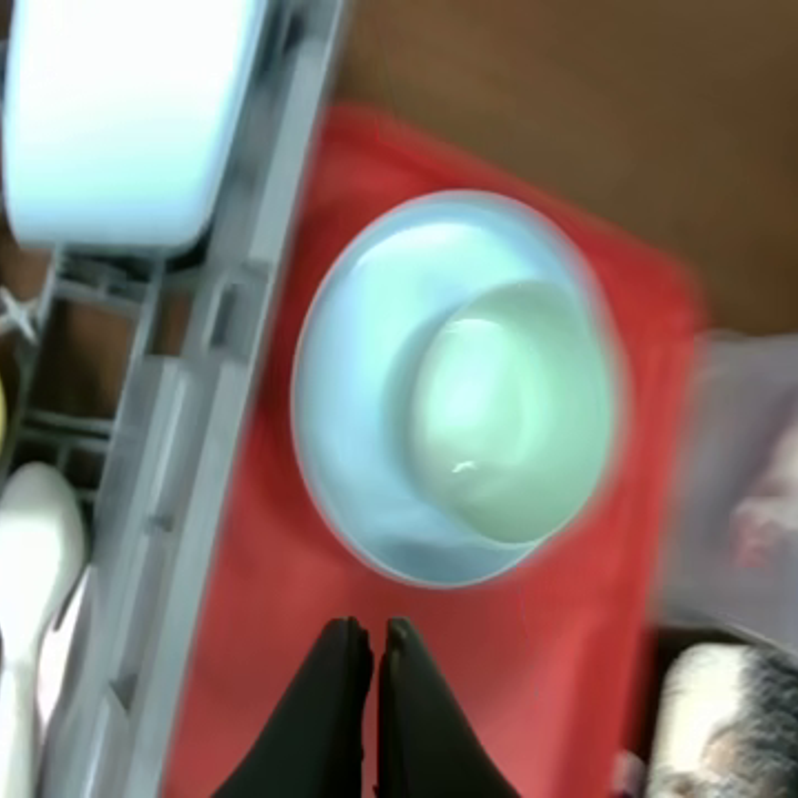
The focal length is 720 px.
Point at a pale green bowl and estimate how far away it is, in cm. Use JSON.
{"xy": [515, 400], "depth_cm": 36.8}
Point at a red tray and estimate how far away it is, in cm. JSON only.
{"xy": [535, 635], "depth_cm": 39.1}
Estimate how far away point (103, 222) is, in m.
0.18
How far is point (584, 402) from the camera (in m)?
0.35
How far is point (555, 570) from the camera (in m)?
0.40
